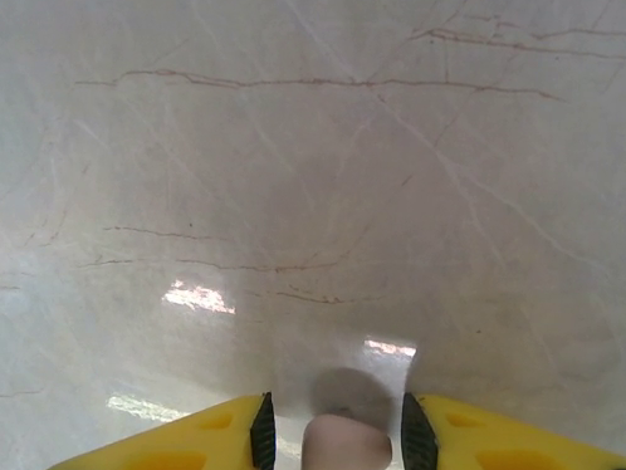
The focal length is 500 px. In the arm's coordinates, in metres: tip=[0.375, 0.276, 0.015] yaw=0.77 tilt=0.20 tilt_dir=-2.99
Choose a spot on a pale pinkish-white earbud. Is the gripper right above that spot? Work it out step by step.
Pale pinkish-white earbud: at (343, 453)
Spot straight below the gripper: (338, 420)
Error right in the picture: about 0.002 m
Error up in the picture: about -0.001 m
Picture right, in the arm's axes = (cos(yaw), sin(yaw)) = (cos(0.77), sin(0.77)) = (0.718, 0.696)
Picture up, in the arm's axes = (-sin(yaw), cos(yaw)) = (-0.696, 0.718)
Move = error right * picture right + error up * picture up = 0.002 * (0.718, 0.696) + (-0.001) * (-0.696, 0.718) = (0.002, 0.001) m
Goal = tip + move = (0.375, 0.276) + (0.002, 0.001) = (0.377, 0.277) m
Distance to move = sqrt(0.002^2 + 0.001^2) = 0.002 m
Lined up (within 0.02 m)? 0.002 < 0.02, so yes
